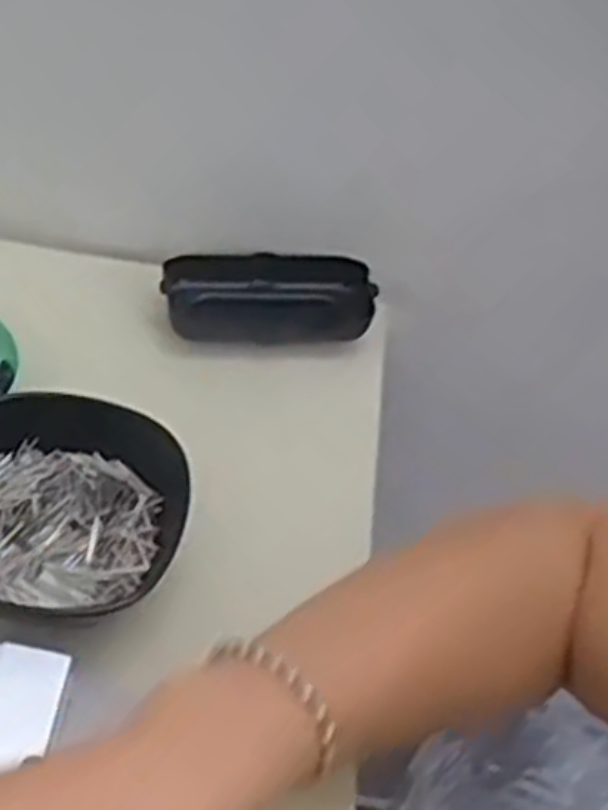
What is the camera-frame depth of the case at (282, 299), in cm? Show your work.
Edges: (161, 293), (378, 293)
Actual size across the line of sight ≈ 11.6 cm
Size in the image = 378 − 161 = 217 px
Focal length ≈ 1070 px
Distance from the camera = focal length × actual size / size in the image = 1070 × 11.6 / 217 = 57.2 cm
